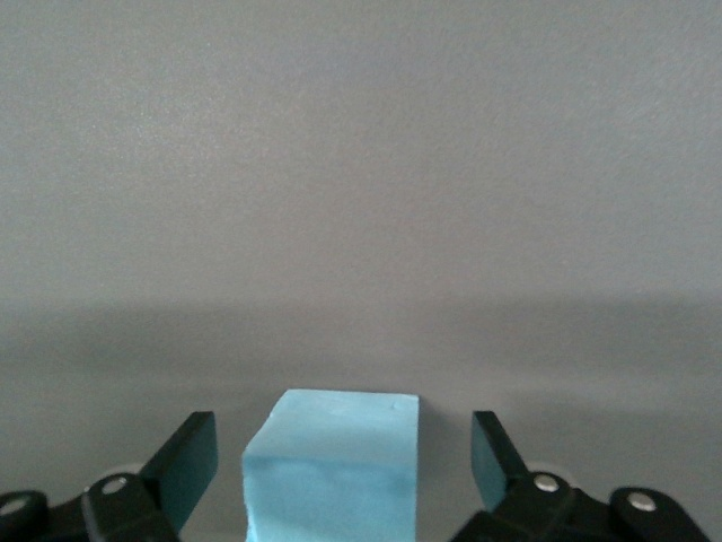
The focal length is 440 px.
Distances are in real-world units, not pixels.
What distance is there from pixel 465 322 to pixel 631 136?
0.344 ft

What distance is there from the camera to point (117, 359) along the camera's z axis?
0.687 ft

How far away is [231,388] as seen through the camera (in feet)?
0.68

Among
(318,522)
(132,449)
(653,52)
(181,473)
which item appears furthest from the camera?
(132,449)

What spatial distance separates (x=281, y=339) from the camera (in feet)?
0.67

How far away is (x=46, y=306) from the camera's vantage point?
0.21m

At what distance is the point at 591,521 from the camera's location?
98 mm

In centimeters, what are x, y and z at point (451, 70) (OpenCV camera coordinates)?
(3.7, -8.5, 18.3)

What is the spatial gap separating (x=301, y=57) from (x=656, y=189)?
0.529ft

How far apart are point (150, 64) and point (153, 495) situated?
0.17 metres

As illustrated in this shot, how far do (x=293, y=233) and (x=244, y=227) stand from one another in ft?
0.07

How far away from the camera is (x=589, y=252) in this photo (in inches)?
7.43

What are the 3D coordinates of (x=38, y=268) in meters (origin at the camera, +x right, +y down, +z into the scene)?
(-0.155, -0.002, 0.206)

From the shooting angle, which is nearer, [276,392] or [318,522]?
[318,522]

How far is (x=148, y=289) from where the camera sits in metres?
0.20

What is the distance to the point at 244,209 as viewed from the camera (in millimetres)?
196

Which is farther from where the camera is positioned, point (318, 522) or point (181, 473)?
point (318, 522)

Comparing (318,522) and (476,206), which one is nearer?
(318,522)

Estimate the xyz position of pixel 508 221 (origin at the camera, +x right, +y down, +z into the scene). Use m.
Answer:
(0.063, -0.022, 0.189)

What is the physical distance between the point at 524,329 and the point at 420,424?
0.07m

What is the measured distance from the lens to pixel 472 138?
0.611ft

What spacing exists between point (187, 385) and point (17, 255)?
0.334ft

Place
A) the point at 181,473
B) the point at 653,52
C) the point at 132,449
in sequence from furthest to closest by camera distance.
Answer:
the point at 132,449, the point at 653,52, the point at 181,473
